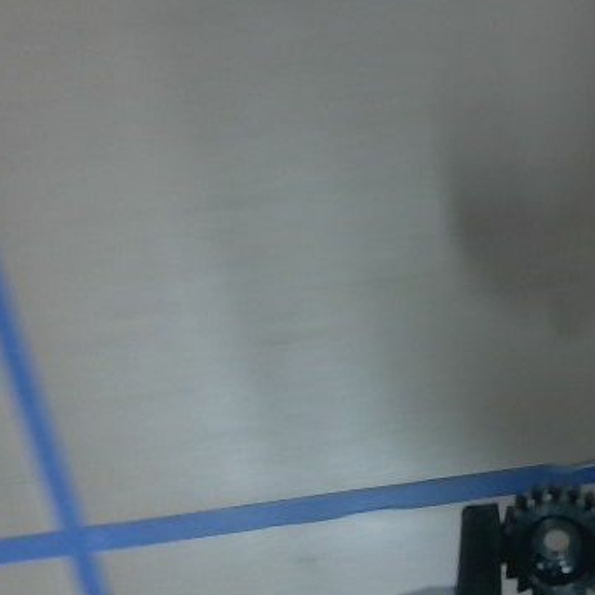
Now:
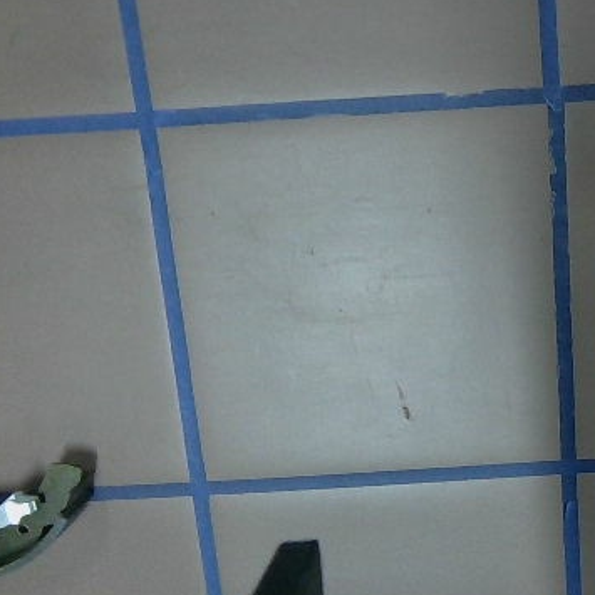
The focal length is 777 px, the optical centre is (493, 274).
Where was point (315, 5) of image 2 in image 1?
[491, 328]
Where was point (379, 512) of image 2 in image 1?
out of view
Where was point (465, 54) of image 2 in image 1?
out of view
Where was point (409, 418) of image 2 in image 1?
out of view
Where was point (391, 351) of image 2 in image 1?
out of view
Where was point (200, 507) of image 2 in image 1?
out of view
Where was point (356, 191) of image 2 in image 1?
out of view
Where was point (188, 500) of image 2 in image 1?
out of view
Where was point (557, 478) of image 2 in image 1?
out of view
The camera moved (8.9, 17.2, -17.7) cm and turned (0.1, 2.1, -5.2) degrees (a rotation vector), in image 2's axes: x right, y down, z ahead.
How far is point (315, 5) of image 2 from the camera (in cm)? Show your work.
Match in image 1: (491, 328)
Lens distortion: small
Corrected for the turn = (491, 328) rotated by (-0.1, -2.1, 5.2) degrees = (458, 328)
Disparity in y = 328 − 5 = 323 px
Pixels from centre = 328 − 274 = 54 px
Depth = (focal length × move down − pixels from centre × move ahead) / disparity = (777 × 17.2 − 54 × (-17.7)) / 323 = (13364.4 − (-955.8)) / 323 = 14320.2 / 323 = 44.3 cm
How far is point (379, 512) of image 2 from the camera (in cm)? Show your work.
Match in image 1: out of view, so can't triangulate
Estimated depth ≈ 51.1 cm
